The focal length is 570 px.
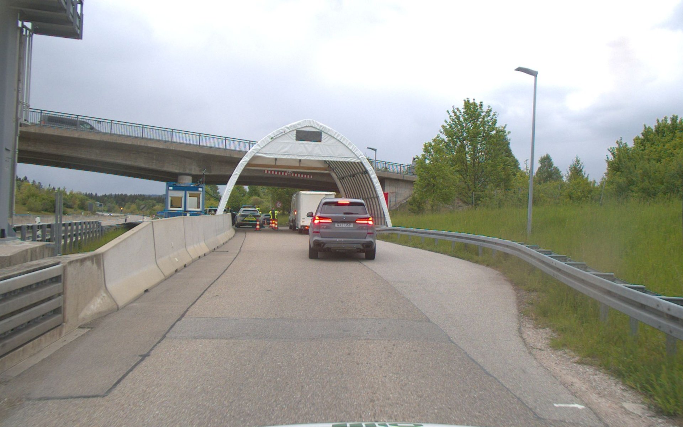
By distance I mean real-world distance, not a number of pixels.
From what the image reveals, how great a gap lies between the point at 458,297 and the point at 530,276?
3085 mm

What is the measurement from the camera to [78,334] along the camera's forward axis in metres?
6.90

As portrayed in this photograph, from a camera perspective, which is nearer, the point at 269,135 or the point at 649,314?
the point at 649,314

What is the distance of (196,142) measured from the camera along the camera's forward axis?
164 feet

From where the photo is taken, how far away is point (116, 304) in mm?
8025

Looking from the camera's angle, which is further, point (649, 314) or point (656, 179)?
point (656, 179)

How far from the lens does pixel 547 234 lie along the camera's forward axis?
18697 mm

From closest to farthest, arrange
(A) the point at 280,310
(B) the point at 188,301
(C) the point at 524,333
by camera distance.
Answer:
(C) the point at 524,333
(A) the point at 280,310
(B) the point at 188,301

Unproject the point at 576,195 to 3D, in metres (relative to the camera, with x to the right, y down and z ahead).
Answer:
(11.61, -0.67, 29.02)

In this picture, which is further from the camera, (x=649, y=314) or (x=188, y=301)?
(x=188, y=301)

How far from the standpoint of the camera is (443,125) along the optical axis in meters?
54.1

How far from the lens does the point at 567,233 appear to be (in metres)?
16.8

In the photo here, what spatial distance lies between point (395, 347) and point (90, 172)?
5600 centimetres

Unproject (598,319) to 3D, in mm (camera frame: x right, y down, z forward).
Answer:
(3499, 1454, 8009)

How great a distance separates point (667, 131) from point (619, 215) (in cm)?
1906

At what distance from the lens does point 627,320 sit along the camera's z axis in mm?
6989

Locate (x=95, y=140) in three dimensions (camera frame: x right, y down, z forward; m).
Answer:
(-19.54, -5.16, 44.58)

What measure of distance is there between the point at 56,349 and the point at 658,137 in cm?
3216

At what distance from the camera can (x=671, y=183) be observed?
22827 millimetres

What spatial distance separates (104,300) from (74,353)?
1.98 m

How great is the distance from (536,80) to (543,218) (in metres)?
4.86

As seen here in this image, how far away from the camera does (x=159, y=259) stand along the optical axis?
11.8 metres

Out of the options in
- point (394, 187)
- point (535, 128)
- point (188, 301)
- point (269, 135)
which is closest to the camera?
point (188, 301)
